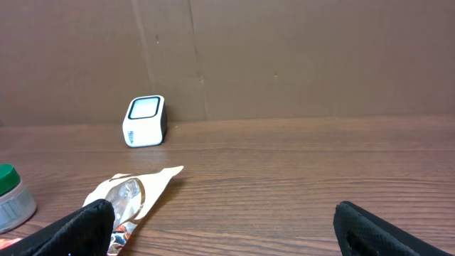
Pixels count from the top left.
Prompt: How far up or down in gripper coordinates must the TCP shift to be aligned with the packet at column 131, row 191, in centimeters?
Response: down 15.5 centimeters

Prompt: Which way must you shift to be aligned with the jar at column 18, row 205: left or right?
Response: left

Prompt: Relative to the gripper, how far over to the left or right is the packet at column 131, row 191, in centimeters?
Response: left 13.8 centimeters

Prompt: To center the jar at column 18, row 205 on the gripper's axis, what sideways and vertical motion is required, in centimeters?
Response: left 31.1 centimeters / down 17.6 centimeters

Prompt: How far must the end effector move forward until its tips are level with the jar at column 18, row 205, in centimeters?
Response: 18.8 centimeters

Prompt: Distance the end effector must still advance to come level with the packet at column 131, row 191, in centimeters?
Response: 19.4 centimeters

